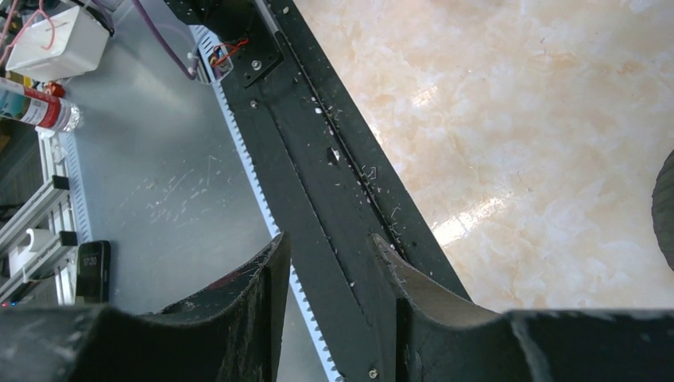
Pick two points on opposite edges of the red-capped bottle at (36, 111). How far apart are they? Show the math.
Physical size ≈ 6.0 cm
Opposite edges: (33, 125), (41, 92)
Size in the image = √((41 - 33)² + (125 - 92)²) = 34 px
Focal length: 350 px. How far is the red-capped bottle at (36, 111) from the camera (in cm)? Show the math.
Distance from the camera = focal length · physical size / size in the image = 350 · 6.0 / 34 = 61.8 cm
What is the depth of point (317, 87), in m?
0.424
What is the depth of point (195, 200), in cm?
48.4
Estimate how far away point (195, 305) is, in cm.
7.4
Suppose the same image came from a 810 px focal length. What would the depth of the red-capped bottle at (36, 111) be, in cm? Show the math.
Distance from the camera = focal length · physical size / size in the image = 810 · 6.0 / 34 = 142.9 cm
